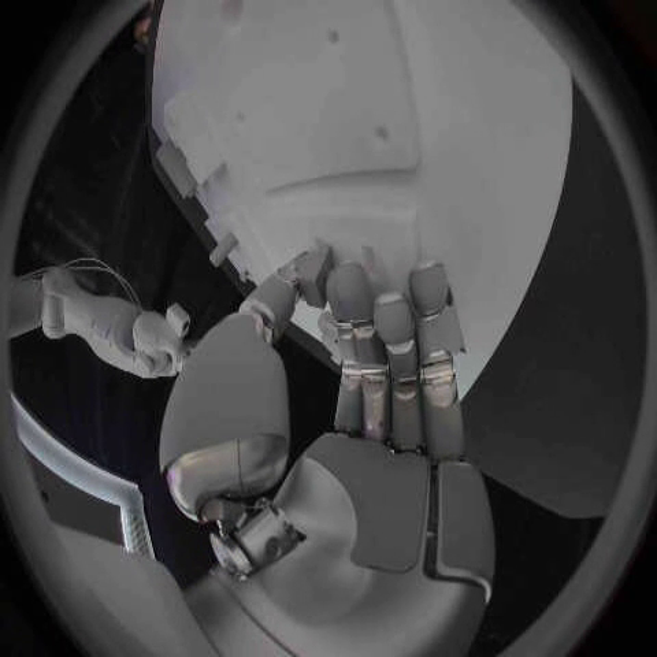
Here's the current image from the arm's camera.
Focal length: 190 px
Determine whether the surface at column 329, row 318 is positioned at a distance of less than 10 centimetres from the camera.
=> No.
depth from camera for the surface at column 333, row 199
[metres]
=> Around 0.094 metres.
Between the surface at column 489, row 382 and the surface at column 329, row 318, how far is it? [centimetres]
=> Around 16.0 centimetres.
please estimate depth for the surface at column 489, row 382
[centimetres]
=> Around 11.5 centimetres.
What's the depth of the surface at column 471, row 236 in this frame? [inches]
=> Around 2.4 inches.
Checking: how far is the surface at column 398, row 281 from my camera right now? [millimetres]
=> Around 96 millimetres.
